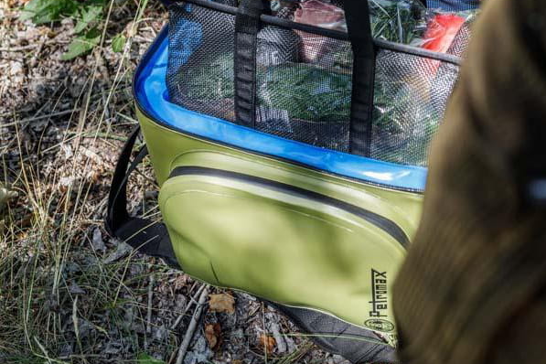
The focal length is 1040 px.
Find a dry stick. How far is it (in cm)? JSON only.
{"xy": [191, 327], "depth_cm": 131.7}
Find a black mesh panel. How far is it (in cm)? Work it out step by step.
Position in the image: (315, 58)
Edges: (169, 26), (455, 83)
Span in pixels = sqrt((455 - 169)^2 + (83 - 26)^2) = 292 px
Physical span: about 32.1 cm
Distance = focal length * physical span / span in pixels = 1040 * 32.1 / 292 = 114.3 cm
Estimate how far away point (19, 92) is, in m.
1.587
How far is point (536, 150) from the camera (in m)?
0.614
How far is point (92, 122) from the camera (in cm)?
152.4
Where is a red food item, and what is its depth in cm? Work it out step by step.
Position in the image: (442, 32)
Edges: (426, 48), (456, 16)
Span in pixels = sqrt((456 - 426)^2 + (48 - 16)^2) = 44 px
Physical span: about 4.9 cm
Distance = focal length * physical span / span in pixels = 1040 * 4.9 / 44 = 115.8 cm
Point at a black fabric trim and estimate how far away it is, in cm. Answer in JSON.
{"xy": [306, 26], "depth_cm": 110.2}
